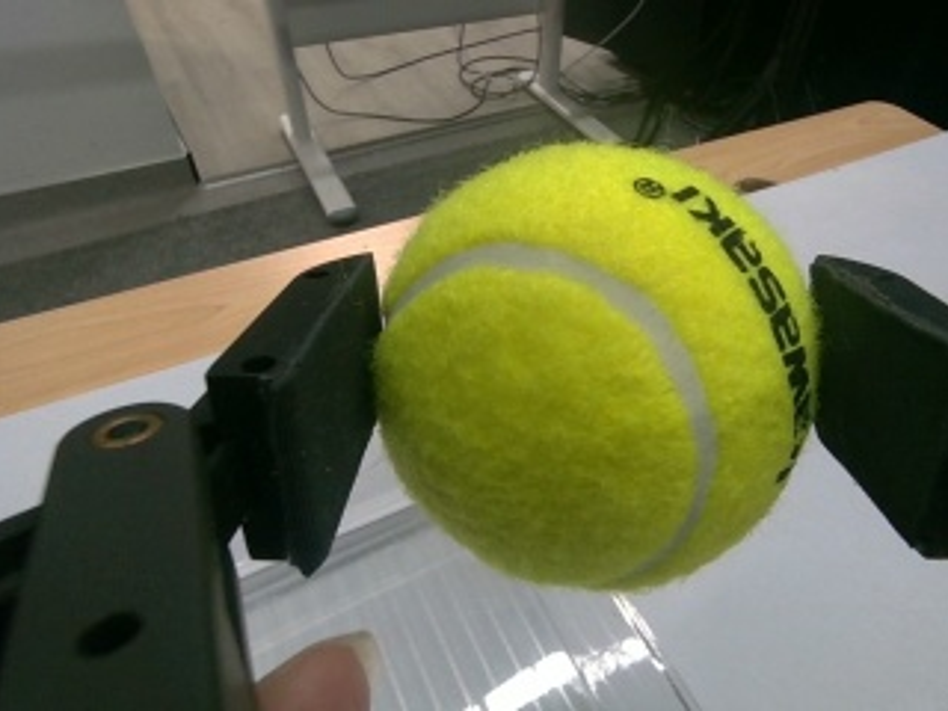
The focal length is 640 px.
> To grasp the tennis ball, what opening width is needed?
Approx. 65 millimeters
